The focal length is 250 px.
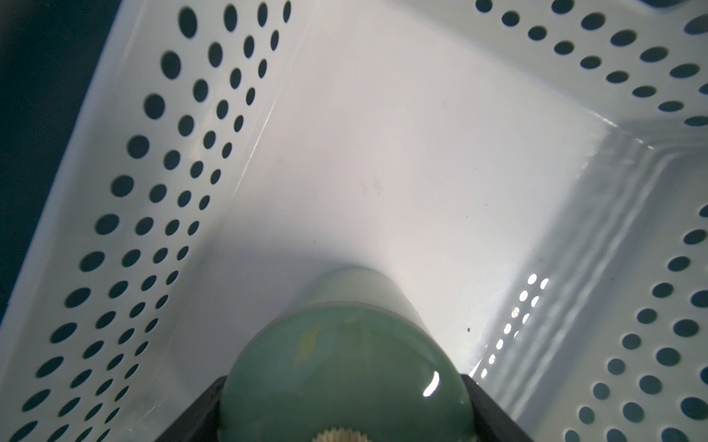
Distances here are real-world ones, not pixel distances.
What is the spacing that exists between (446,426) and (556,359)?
138mm

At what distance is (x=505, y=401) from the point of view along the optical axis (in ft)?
0.517

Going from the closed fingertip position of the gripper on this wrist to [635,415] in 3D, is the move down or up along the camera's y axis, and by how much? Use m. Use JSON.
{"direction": "down", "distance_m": 0.030}

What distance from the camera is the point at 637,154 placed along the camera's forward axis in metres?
0.145

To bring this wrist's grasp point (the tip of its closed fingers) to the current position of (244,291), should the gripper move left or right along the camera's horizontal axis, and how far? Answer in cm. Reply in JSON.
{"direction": "left", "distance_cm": 6.6}

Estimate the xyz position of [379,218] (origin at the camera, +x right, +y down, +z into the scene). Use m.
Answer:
(0.018, -0.011, 0.151)

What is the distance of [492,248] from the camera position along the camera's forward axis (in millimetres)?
151

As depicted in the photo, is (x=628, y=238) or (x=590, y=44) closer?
(x=590, y=44)

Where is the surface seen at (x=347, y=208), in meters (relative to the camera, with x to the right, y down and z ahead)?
(-0.001, -0.017, 0.151)

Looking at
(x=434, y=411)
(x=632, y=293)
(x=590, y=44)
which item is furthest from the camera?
(x=632, y=293)

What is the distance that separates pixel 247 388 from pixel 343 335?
3.0 cm

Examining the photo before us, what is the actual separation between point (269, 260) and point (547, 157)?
0.580ft

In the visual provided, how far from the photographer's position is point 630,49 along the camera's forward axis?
0.111 m

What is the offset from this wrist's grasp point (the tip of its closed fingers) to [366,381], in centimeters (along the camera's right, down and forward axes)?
(0.4, -1.5, -3.0)

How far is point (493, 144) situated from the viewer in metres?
0.146

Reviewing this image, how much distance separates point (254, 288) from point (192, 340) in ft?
0.169

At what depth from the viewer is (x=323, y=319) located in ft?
0.222

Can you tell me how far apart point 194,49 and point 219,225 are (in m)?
0.087

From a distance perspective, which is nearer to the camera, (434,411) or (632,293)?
(434,411)

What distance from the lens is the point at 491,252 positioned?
0.151 m

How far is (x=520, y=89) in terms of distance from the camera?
0.471 ft

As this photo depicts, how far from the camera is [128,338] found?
12.4cm

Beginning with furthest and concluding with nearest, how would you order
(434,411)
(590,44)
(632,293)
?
(632,293)
(590,44)
(434,411)

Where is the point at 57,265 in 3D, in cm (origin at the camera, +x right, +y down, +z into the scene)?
(-9.5, 0.8, 8.0)

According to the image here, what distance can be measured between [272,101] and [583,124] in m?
0.182

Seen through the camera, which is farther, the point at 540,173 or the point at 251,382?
the point at 540,173

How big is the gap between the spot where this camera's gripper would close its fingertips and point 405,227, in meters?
0.086
